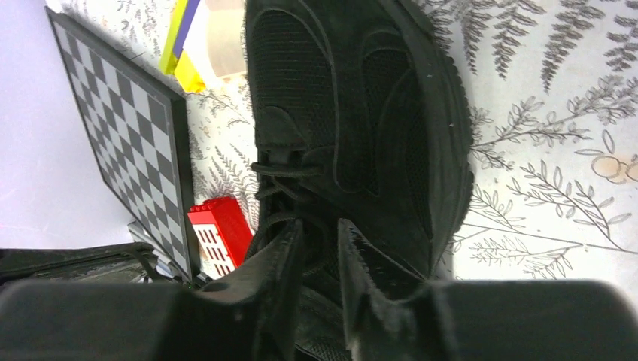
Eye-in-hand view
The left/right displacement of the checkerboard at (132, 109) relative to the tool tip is 22.7 cm left.
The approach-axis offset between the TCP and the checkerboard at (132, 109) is 23.4 cm.
